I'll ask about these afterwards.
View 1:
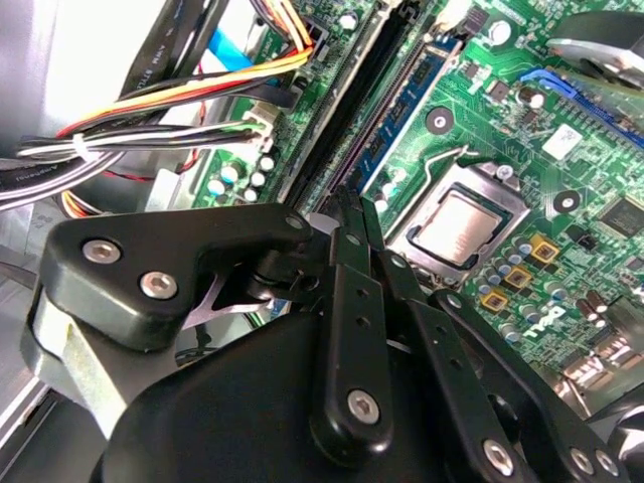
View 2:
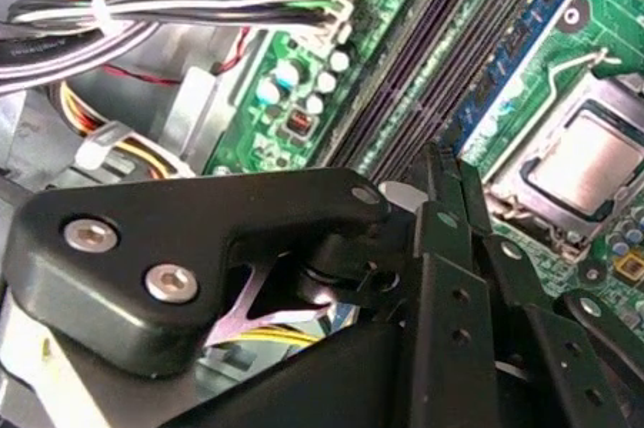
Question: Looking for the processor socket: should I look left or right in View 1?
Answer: right

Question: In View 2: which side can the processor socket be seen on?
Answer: right

